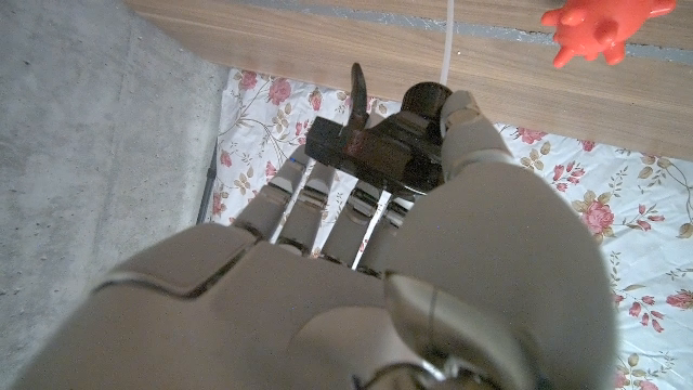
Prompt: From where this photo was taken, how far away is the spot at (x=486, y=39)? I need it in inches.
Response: Estimated at 11.1 inches.

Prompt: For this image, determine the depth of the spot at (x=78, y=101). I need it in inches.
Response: Somewhere near 16.1 inches.

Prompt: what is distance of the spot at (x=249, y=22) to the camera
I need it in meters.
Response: I'd estimate 0.378 meters.

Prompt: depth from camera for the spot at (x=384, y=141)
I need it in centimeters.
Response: Close to 11.4 centimeters.

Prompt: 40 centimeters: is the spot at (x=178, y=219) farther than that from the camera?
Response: Yep.

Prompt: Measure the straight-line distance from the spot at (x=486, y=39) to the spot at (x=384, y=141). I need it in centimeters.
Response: 26.7 centimeters

